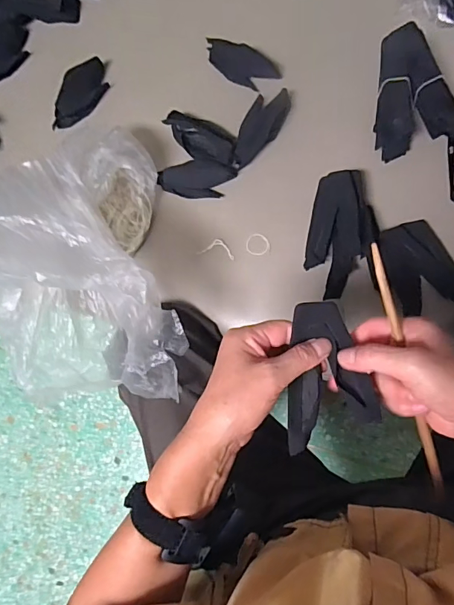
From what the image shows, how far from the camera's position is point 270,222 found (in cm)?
57.0

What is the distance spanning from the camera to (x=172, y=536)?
302mm

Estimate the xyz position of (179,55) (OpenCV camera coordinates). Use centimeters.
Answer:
(-6.2, -33.2, 62.7)

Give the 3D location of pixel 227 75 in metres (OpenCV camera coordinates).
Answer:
(0.003, -0.300, 0.609)

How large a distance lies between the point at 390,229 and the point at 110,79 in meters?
0.450

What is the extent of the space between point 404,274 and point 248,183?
23.3cm

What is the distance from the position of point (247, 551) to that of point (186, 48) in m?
0.621

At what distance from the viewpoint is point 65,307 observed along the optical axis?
0.549 m

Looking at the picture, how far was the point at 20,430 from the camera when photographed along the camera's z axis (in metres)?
1.017

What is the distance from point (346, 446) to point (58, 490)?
25.77 inches

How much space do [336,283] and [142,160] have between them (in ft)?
0.949

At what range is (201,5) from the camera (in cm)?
64.6

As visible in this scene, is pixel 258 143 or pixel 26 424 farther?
pixel 26 424

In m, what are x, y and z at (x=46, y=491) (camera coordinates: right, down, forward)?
(-0.410, 0.433, 0.980)

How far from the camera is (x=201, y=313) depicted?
0.569 m

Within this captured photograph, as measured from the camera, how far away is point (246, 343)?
0.326m

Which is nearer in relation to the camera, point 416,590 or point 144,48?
point 416,590

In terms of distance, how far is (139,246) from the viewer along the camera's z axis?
606 millimetres

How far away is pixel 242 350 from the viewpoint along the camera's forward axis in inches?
12.69

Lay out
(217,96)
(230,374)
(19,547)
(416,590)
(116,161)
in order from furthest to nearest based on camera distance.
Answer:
1. (19,547)
2. (217,96)
3. (116,161)
4. (230,374)
5. (416,590)

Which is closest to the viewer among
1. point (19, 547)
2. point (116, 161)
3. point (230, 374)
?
point (230, 374)

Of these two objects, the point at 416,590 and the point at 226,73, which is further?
the point at 226,73
